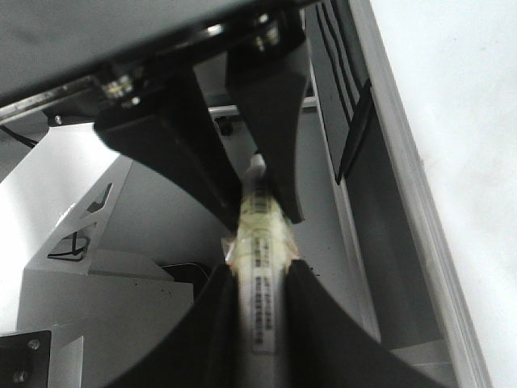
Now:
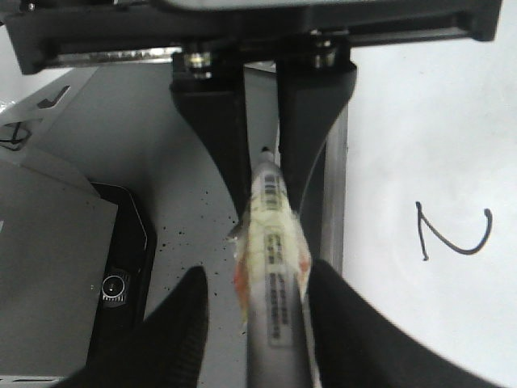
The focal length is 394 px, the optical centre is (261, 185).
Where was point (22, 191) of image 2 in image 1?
[95, 299]
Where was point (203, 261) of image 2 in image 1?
hidden
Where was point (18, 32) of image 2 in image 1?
moved
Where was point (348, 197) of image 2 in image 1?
[443, 220]
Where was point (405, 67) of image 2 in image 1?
[462, 49]
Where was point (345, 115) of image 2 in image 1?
[406, 126]
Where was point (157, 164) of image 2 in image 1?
[221, 231]
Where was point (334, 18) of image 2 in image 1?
moved
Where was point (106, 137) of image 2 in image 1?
[167, 218]
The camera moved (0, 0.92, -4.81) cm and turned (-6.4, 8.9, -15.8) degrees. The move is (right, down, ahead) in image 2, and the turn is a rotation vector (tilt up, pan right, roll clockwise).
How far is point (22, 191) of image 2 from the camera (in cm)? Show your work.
Match in image 1: (95, 299)
Lens distortion: small
Corrected for the turn = (95, 299) rotated by (6.4, -8.9, 15.8) degrees = (1, 200)
Parallax in x = 1 - 22 = -21 px
Pixels from centre = 1 - 261 = -260 px
Depth = (focal length * move right - pixels from centre * move ahead) / parallax = (394 * 0 - (-260) * (-4.81)) / (-21) = (0 - 1250.6) / (-21) = -1250.6 / (-21) = 59.6 cm
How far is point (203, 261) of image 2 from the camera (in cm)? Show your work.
Match in image 1: hidden, so can't triangulate
Depth by eye ~ 112.7 cm
